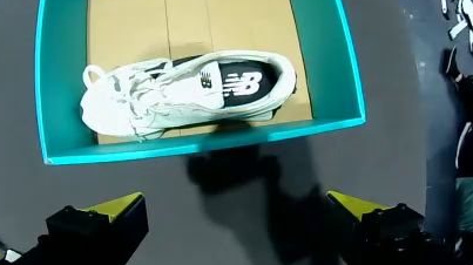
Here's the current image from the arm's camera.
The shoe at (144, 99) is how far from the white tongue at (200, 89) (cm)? Around 6.7 cm.
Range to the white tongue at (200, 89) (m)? It's about 0.271 m away.
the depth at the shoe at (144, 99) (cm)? 27.7 cm or so.
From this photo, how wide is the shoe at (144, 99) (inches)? 2.9 in or so.
